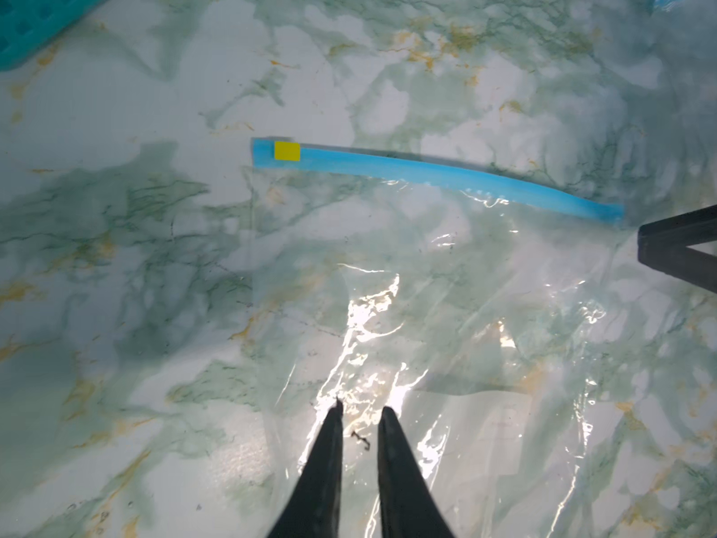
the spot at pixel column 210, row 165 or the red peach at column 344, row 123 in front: Red peach not visible
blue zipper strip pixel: column 446, row 175
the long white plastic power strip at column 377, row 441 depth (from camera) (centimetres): Not visible
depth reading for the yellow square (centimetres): 17
